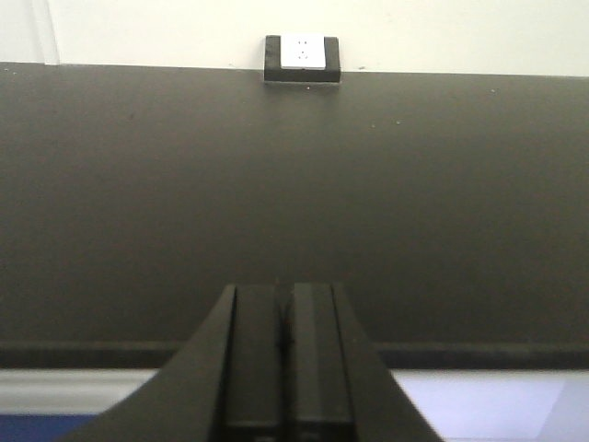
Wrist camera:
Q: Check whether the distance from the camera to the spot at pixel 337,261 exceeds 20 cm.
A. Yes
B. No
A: A.
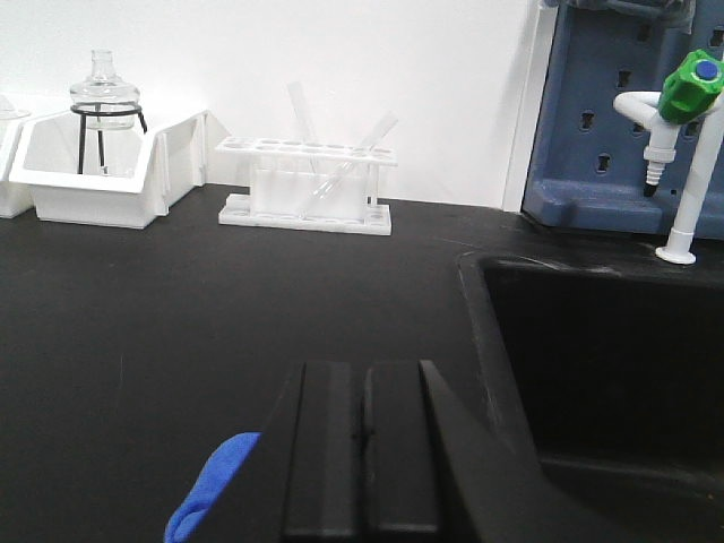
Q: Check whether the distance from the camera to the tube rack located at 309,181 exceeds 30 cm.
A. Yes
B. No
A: A.
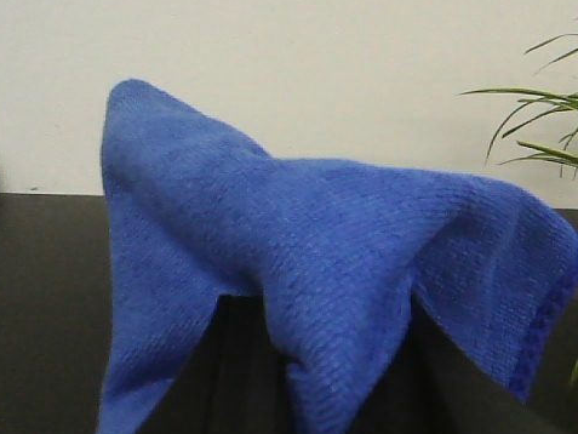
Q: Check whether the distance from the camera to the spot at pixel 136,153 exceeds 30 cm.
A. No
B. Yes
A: A.
